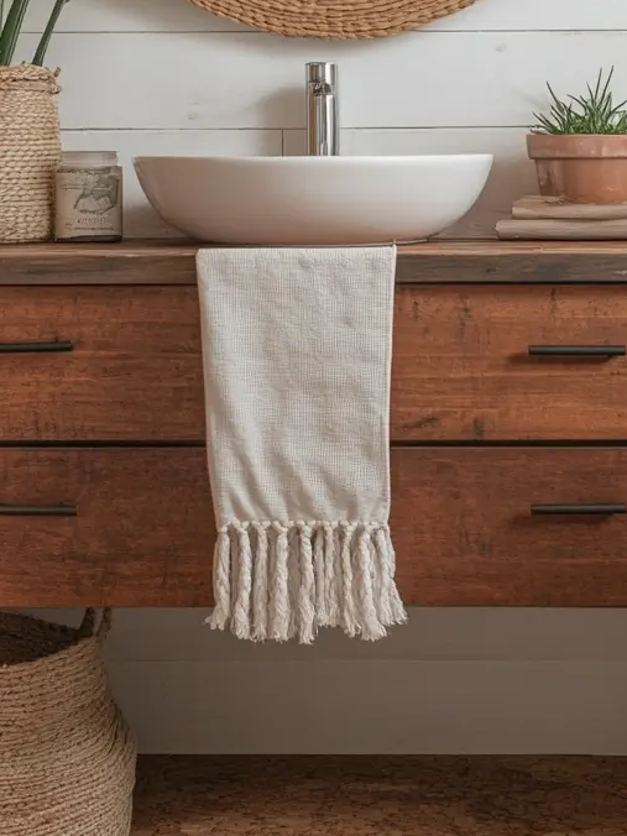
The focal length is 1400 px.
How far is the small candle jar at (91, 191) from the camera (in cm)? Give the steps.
Opposite edges: (87, 150), (87, 242)
Actual size ≈ 11.5 cm
Size in the image = 242 - 150 = 92 px
Depth = focal length × actual size / size in the image = 1400 × 11.5 / 92 = 175.0 cm
